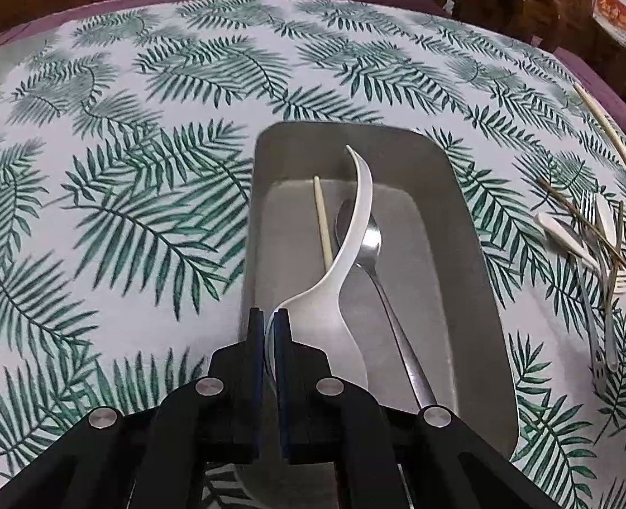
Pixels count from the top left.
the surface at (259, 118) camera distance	29.2 centimeters.
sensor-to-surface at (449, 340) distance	19.6 centimeters.
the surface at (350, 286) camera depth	20.9 centimeters.
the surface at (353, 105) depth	31.5 centimeters.
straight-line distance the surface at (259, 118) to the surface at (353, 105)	9.4 centimeters.
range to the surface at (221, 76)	33.0 centimeters.
